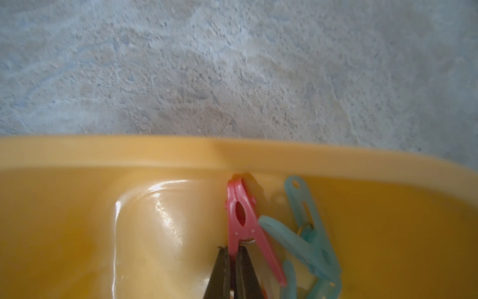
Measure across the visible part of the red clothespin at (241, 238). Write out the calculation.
Physical span ≈ 2.0 cm
Edges: (228, 244), (263, 230)
Apparent span = sqrt((263 - 228)^2 + (244 - 230)^2) = 38 px
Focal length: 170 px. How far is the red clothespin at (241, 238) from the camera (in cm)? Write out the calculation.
Depth = focal length * physical span / apparent span = 170 * 2.0 / 38 = 8.9 cm
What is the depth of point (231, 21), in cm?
9.2
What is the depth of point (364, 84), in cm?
9.5
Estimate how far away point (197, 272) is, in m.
0.100
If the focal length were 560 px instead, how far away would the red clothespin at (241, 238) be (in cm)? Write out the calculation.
Depth = focal length * physical span / apparent span = 560 * 2.0 / 38 = 29.5 cm
